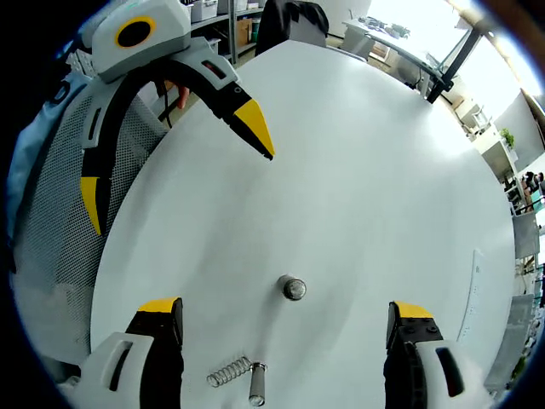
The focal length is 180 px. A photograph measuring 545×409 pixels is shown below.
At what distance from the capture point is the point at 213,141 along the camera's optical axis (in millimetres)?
195

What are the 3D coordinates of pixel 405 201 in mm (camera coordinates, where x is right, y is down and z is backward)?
(163, -21, -195)

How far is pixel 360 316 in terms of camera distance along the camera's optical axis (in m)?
0.152

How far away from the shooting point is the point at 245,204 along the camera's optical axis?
0.175 metres

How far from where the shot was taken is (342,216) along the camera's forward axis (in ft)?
0.592

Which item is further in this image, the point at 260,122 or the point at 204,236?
the point at 204,236

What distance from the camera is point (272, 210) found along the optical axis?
0.176 meters

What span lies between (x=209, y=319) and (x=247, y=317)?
0.120 feet

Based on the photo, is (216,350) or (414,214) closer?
(216,350)

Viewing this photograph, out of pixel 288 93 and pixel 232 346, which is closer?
pixel 232 346

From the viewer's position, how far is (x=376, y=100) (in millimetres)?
258

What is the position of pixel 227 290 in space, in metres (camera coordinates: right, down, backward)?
(-0.048, 0.067, -0.150)

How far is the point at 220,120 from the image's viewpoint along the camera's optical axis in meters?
0.205

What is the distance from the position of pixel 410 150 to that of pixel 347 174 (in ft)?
0.492

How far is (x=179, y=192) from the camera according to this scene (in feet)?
0.567

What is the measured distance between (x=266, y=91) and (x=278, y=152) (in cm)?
12.8

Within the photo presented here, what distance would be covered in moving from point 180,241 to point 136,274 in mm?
70

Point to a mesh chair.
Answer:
(59, 256)
